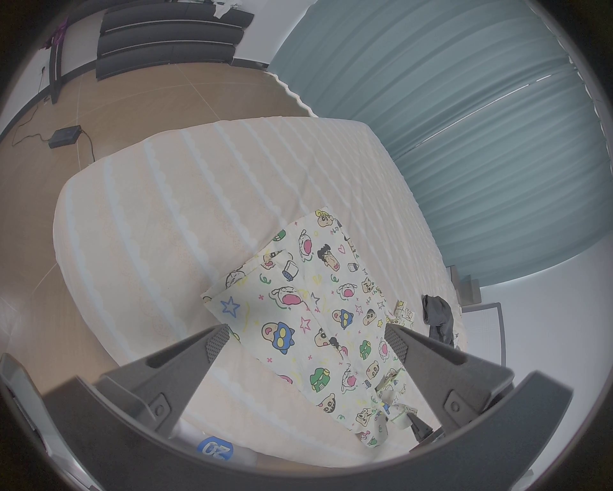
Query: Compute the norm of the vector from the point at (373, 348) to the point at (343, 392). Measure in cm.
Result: Measured in 3D, the distance from the point at (373, 348) to the point at (343, 392) is 14.4 centimeters.
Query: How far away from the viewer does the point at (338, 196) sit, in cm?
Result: Seen from the camera, the point at (338, 196) lies at a depth of 45.3 centimeters.
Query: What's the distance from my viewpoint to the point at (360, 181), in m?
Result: The point at (360, 181) appears at a camera distance of 0.570 meters.
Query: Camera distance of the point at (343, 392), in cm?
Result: The point at (343, 392) sits 26.2 centimeters from the camera.
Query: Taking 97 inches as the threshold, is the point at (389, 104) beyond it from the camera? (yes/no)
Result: No
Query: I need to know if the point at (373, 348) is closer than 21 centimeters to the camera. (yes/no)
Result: No
